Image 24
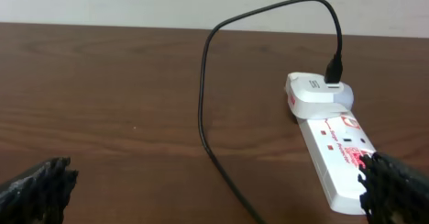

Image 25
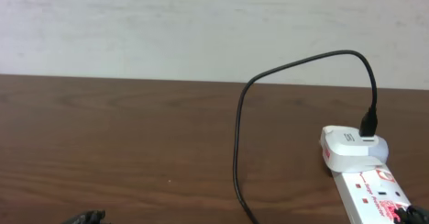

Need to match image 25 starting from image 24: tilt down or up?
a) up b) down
a)
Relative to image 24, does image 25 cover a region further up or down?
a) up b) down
a)
